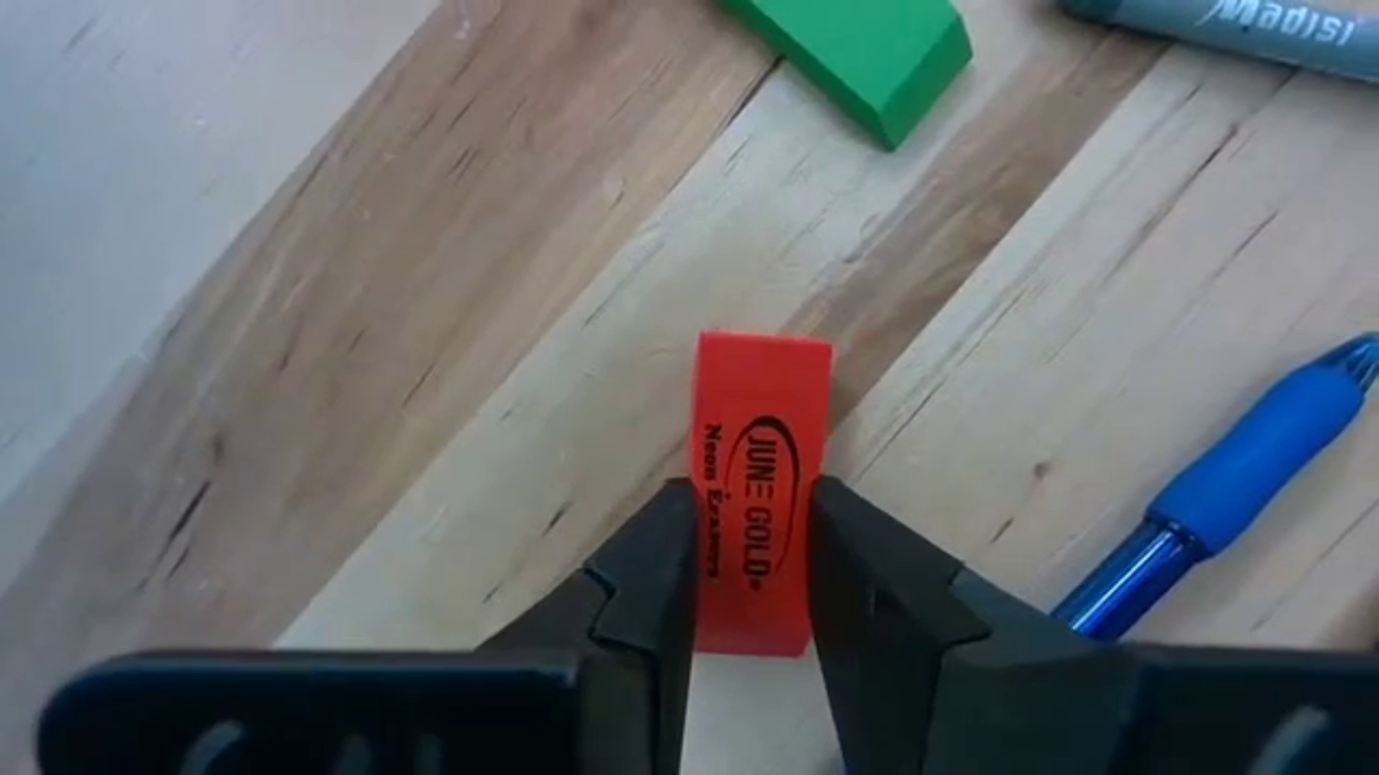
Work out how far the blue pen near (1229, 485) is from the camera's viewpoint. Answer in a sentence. The range from the camera to the blue pen near (1229, 485) is 0.099m.
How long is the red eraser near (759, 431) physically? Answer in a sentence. From one end to the other, the red eraser near (759, 431) is roughly 0.045m.
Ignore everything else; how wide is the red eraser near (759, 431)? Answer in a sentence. To grasp the red eraser near (759, 431), the gripper must open about 0.016m.
